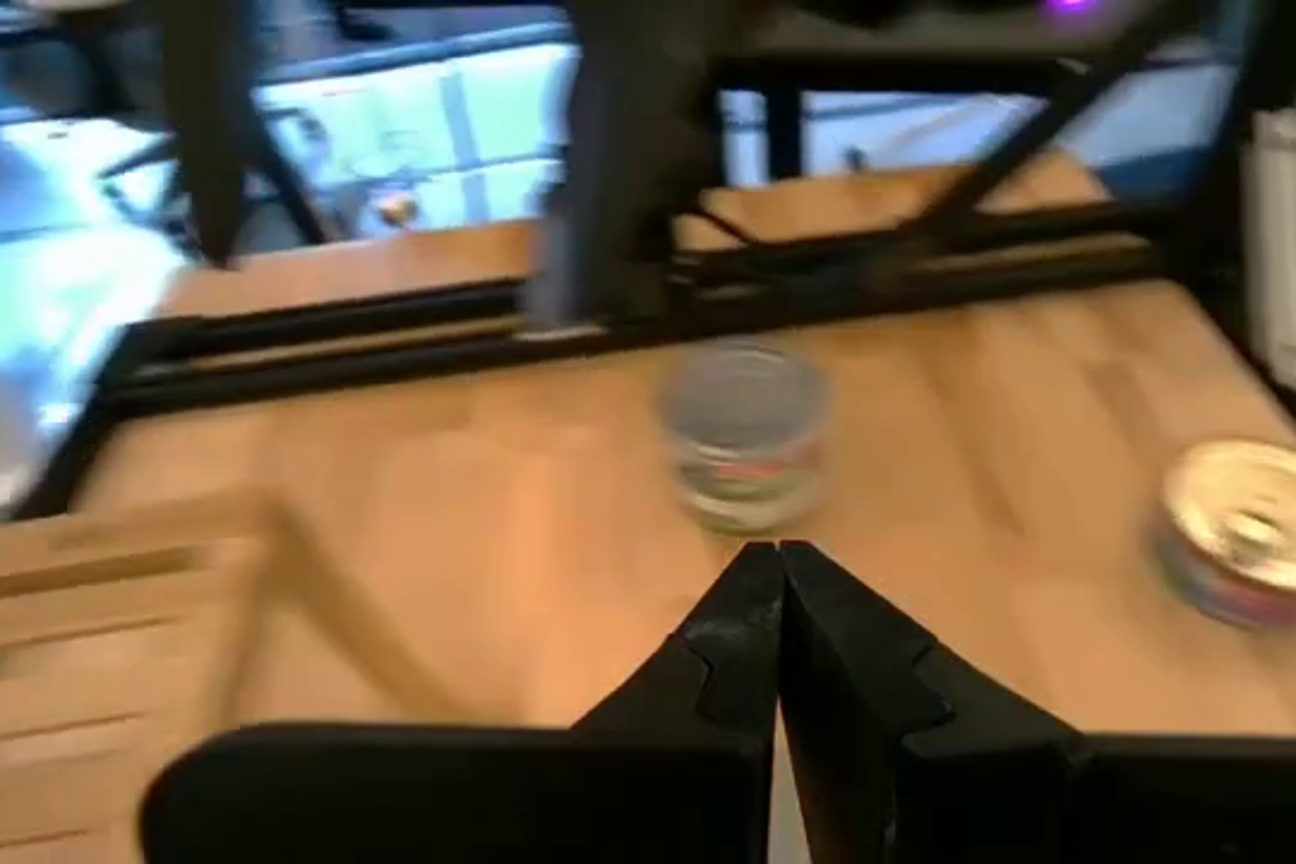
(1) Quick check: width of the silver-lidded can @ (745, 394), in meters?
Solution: 0.071 meters
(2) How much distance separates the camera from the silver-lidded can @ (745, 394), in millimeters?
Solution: 383 millimeters
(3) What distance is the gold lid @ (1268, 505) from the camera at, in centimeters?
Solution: 33.7 centimeters
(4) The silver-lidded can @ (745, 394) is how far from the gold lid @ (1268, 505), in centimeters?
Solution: 23.7 centimeters
